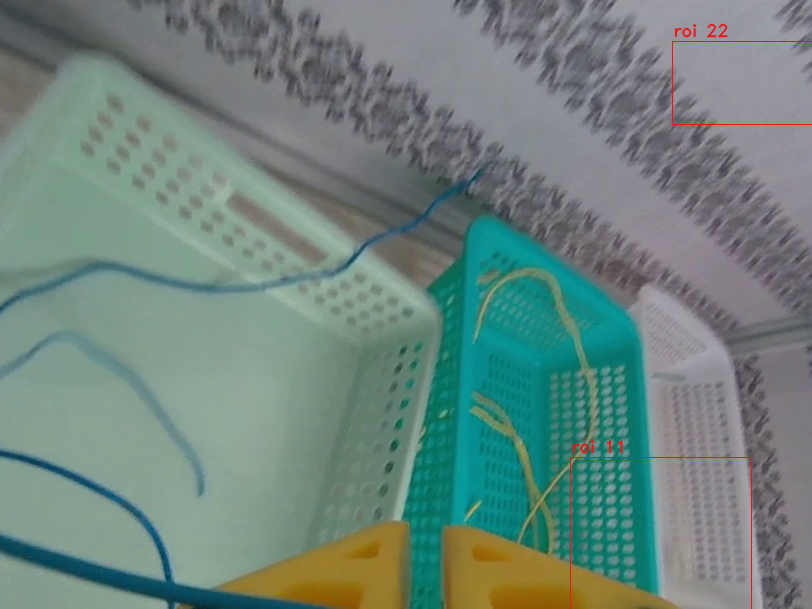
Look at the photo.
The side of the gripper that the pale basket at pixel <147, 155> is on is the left.
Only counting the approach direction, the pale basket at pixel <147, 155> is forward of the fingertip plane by 9.8 in.
